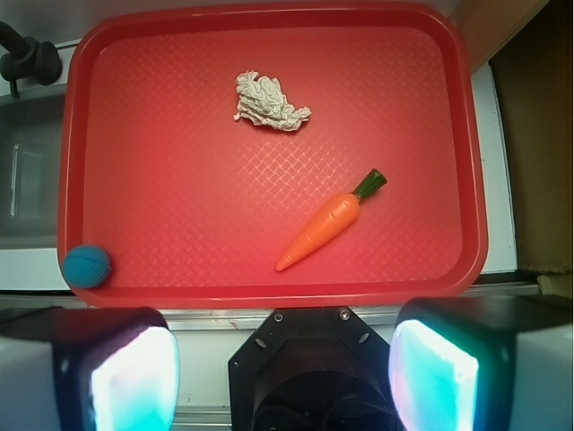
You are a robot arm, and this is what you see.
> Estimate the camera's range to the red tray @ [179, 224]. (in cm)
28.5
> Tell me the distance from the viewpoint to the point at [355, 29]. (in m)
0.298
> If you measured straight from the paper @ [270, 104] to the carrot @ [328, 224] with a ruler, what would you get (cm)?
12.6
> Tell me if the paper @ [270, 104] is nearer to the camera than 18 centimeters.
no
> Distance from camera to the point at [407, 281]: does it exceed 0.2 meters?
yes
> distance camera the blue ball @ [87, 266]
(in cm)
26.1
